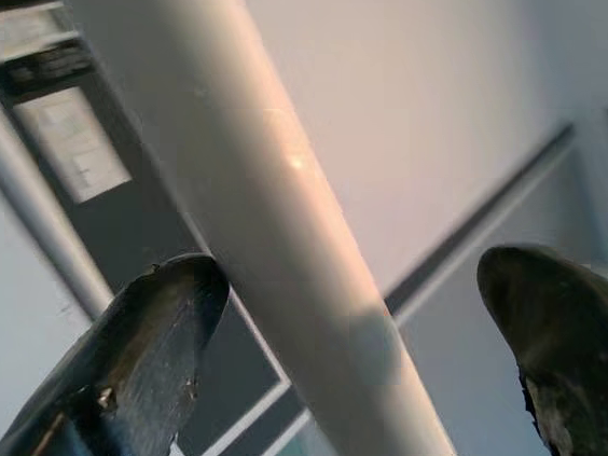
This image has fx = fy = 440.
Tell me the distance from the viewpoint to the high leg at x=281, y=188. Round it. The distance between the lens and the high leg at x=281, y=188 is 8 centimeters.
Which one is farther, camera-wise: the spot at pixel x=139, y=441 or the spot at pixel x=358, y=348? For the spot at pixel x=139, y=441 versus the spot at pixel x=358, y=348, the deeper object is the spot at pixel x=358, y=348.
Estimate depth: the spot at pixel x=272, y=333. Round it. The camera is separated from the spot at pixel x=272, y=333 by 9 centimeters.
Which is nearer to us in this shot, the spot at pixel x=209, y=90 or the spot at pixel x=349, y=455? Of the two, the spot at pixel x=209, y=90 and the spot at pixel x=349, y=455, the one nearest the camera is the spot at pixel x=209, y=90.
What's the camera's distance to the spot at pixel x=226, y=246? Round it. The range from the camera to the spot at pixel x=226, y=246 is 8 centimeters.
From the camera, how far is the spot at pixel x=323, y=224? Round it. Relative to the camera, the spot at pixel x=323, y=224 sits at a depth of 8 centimeters.
